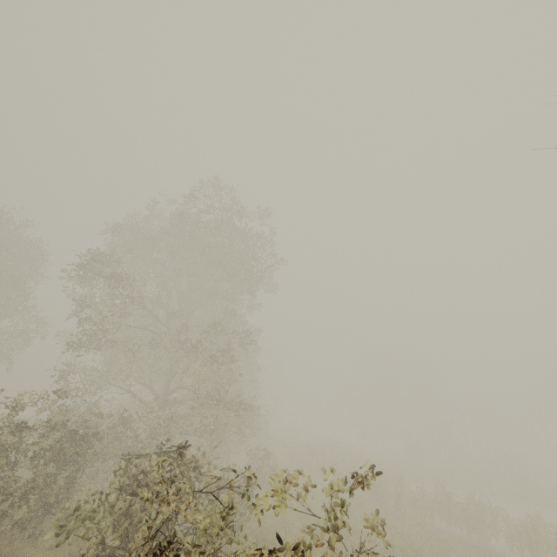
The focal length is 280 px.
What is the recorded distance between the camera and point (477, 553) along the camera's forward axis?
12.2 m

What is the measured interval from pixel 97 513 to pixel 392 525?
14.9m

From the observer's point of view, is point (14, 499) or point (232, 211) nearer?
point (14, 499)

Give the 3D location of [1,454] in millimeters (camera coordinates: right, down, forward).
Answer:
(-7616, 4842, 7652)

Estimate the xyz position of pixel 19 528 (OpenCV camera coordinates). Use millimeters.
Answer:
(-7888, 7623, 8484)

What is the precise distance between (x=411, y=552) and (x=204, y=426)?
389 inches

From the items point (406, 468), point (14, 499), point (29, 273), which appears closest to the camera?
point (14, 499)

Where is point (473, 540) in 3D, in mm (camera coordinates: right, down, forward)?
(10480, 14027, 14938)

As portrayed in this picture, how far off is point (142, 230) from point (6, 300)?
9.83m

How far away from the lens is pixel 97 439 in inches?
391

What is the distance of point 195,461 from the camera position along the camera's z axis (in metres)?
6.66

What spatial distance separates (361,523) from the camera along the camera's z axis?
511 inches

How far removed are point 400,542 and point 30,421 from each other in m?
32.2

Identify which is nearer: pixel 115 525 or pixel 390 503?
pixel 115 525

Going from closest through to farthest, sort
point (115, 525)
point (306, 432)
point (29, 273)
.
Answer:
1. point (115, 525)
2. point (29, 273)
3. point (306, 432)

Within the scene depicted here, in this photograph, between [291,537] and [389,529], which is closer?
[291,537]

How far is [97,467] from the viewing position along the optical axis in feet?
40.1
